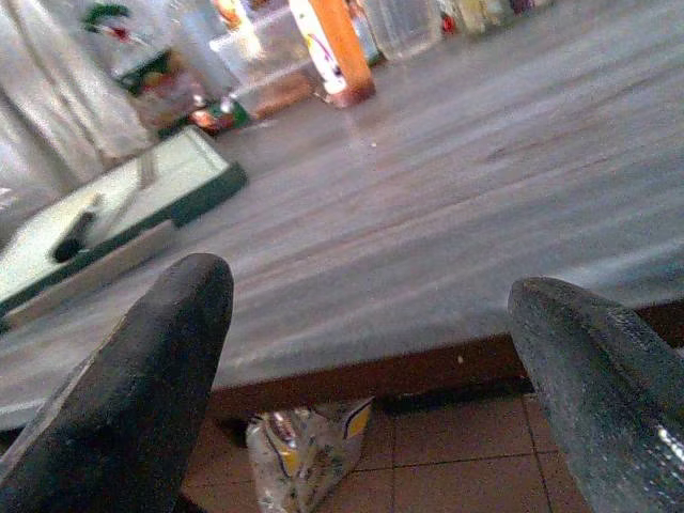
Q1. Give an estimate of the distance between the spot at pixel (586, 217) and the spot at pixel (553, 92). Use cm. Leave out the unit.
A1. 14.5

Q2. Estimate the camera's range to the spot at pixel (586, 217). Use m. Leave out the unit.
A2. 0.170

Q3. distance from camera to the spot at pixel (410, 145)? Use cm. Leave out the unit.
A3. 30.4

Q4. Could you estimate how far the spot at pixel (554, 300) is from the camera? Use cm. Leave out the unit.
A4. 8.2

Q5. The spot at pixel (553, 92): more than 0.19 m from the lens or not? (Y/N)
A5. Y

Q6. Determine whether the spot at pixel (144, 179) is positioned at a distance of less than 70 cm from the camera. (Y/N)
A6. Y

